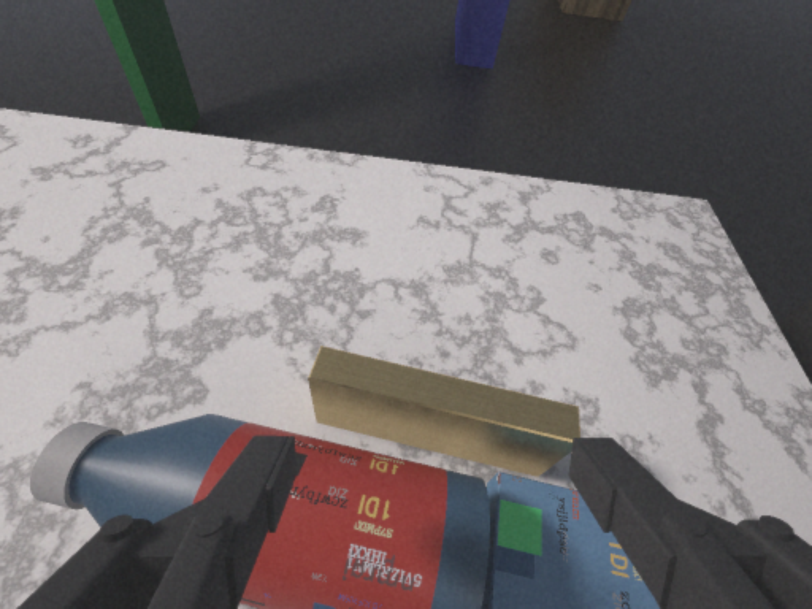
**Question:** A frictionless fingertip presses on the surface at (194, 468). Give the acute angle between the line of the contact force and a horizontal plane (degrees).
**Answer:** 84

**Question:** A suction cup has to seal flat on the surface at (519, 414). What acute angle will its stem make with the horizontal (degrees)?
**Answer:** 90

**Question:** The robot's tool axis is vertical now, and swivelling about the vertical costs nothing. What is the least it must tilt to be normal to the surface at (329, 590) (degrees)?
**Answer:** 44

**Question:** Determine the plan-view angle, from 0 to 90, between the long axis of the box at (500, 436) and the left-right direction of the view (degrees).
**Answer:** 12

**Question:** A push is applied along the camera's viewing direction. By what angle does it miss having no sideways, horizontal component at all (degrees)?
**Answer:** 37

